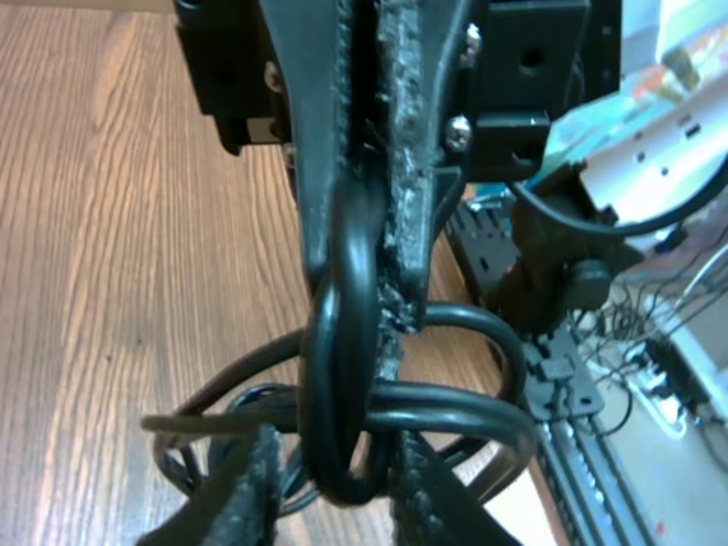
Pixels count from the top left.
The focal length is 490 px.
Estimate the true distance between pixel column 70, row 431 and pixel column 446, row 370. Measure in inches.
11.9
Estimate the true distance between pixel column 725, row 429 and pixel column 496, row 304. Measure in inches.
56.0
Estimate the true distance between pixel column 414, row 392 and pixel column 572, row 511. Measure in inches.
14.0
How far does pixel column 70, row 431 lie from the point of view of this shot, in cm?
34.7
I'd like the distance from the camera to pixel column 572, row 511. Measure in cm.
37.2
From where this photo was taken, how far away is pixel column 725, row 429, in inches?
57.1
